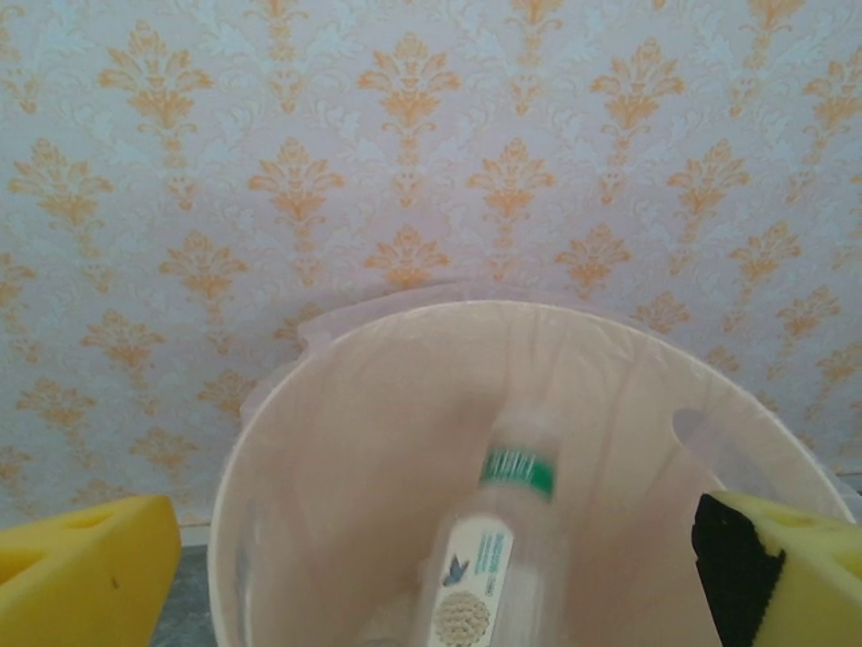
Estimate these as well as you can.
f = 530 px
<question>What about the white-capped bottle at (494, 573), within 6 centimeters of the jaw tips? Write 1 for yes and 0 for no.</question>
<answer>0</answer>
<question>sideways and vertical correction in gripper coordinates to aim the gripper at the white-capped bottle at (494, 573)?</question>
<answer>right by 2.6 centimeters, down by 11.2 centimeters</answer>
